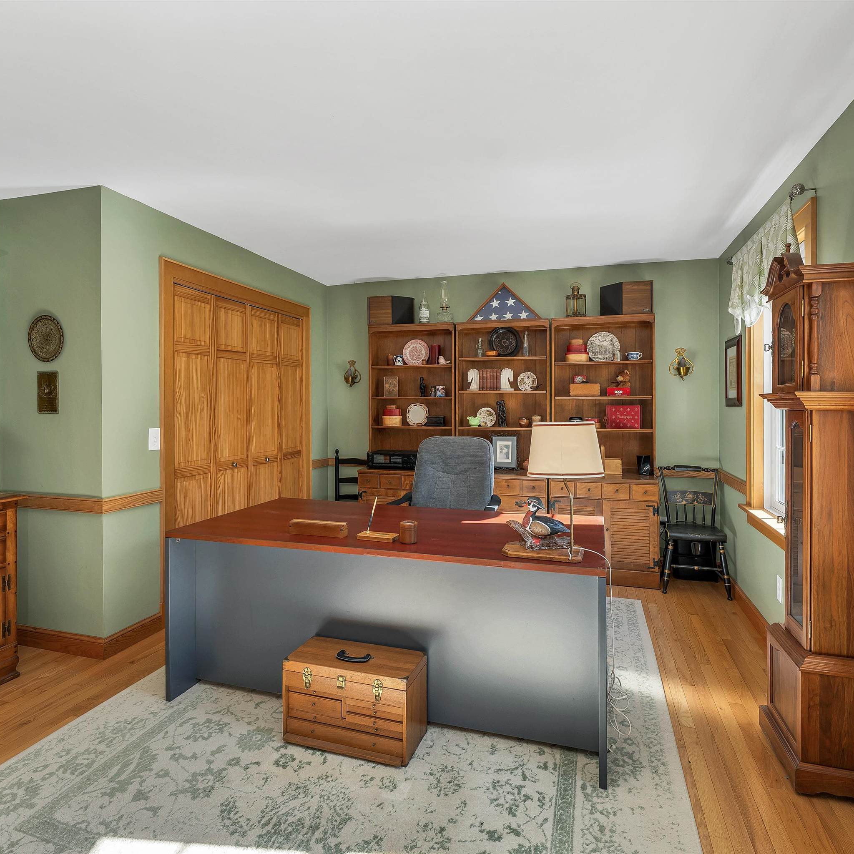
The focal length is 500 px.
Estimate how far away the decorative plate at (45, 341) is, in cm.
268.2
